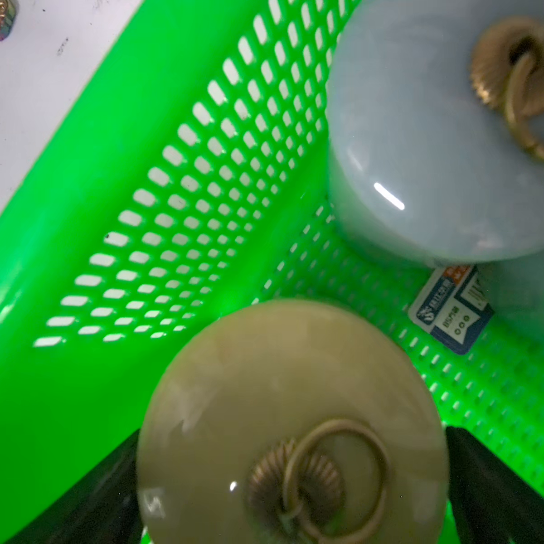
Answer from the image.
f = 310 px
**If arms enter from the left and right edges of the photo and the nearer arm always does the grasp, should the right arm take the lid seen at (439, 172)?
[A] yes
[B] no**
A

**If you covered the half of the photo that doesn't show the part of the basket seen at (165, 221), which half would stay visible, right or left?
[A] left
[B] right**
A

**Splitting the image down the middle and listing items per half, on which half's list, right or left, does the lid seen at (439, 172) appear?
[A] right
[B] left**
A

